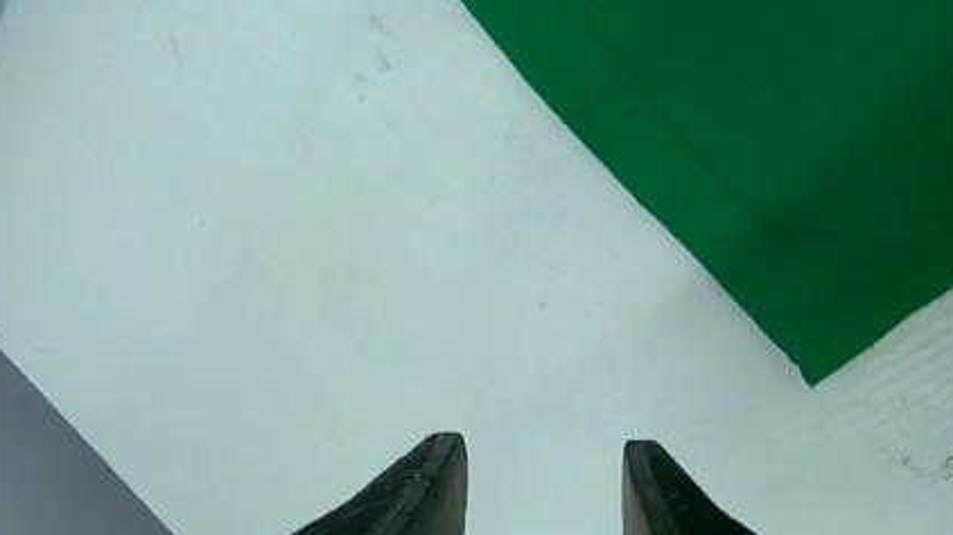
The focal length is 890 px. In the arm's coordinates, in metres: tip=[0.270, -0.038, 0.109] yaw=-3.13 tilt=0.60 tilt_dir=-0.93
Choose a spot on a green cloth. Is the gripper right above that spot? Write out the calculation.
Green cloth: at (863, 34)
Spot straight below the gripper: (697, 279)
Offset right in the image: about 0.036 m
Offset up in the image: about 0.063 m
Image right, in the arm's axes = (cos(yaw), sin(yaw)) = (cos(-3.13), sin(-3.13)) = (-1.000, -0.012)
Image up, in the arm's axes = (-sin(yaw), cos(yaw)) = (0.012, -1.000)
Move = offset right * image right + offset up * image up = 0.036 * (-1.000, -0.012) + 0.063 * (0.012, -1.000) = (-0.035, -0.063) m
Goal = tip + move = (0.270, -0.038) + (-0.035, -0.063) = (0.235, -0.101) m
Length of the move = sqrt((-0.035)^2 + (-0.063)^2) = 0.072 m
Lined up (within 0.02 m)? 0.072 >= 0.02, so no
